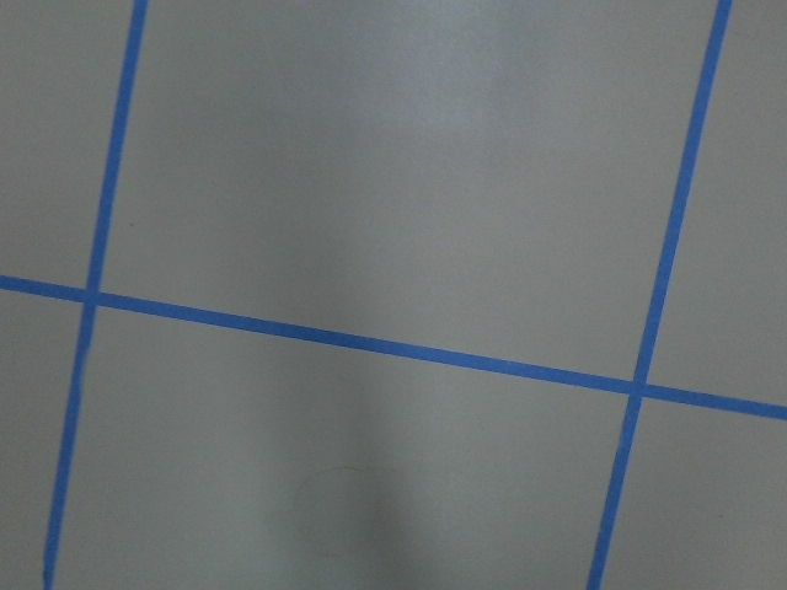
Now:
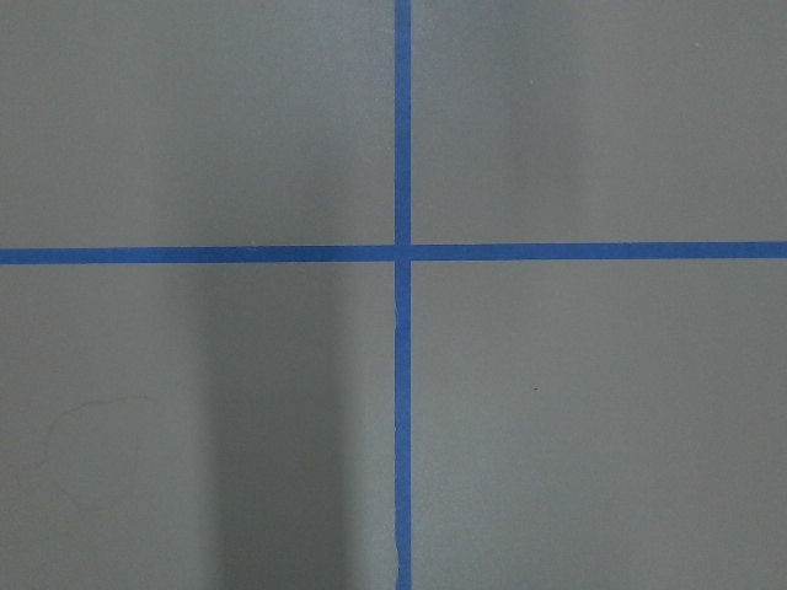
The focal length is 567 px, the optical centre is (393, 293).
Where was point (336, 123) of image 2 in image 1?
[605, 271]
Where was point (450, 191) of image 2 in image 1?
[687, 345]
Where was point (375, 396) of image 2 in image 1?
[588, 501]
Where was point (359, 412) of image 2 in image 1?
[572, 511]
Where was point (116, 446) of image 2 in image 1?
[360, 506]
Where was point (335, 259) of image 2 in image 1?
[579, 384]
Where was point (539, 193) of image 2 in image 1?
[758, 361]
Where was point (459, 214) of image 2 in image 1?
[690, 366]
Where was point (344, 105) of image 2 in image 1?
[616, 256]
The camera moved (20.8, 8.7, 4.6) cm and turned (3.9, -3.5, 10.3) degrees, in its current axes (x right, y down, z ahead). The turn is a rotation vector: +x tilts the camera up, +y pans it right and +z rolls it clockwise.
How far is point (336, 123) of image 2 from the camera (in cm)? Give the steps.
Same point in image 1: (605, 271)
Lens distortion: small
With the camera's turn undone = (605, 271) rotated by (-3.9, 3.5, -10.3) degrees = (641, 268)
Shift in x = 641 - 336 = 305 px
Pixels from centre = 641 - 393 = 248 px
Depth = (focal length · move right - pixels from centre · move ahead) / shift = (567 · 20.8 - 248 · 4.6) / 305 = (11793.6 - 1140.8) / 305 = 10652.8 / 305 = 34.9 cm
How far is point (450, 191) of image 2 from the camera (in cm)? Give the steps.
Same point in image 1: (687, 345)
Lens distortion: small
With the camera's turn undone = (687, 345) rotated by (-3.9, 3.5, -10.3) degrees = (742, 328)
Shift in x = 742 - 450 = 292 px
Pixels from centre = 742 - 393 = 349 px
Depth = (focal length · move right - pixels from centre · move ahead) / shift = (567 · 20.8 - 349 · 4.6) / 292 = (11793.6 - 1605.4) / 292 = 10188.2 / 292 = 34.9 cm
